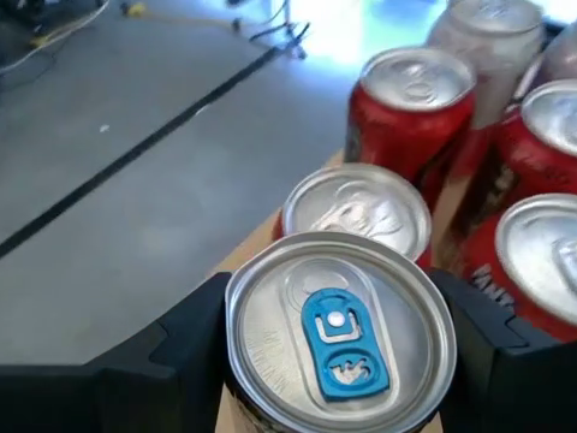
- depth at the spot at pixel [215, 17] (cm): 261.0
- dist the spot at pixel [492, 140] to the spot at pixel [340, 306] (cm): 15.5
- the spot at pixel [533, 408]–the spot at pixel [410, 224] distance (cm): 10.1
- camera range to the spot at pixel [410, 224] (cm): 14.9
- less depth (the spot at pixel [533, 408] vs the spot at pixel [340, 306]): spot at pixel [533, 408]
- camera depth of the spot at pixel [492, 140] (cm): 19.9
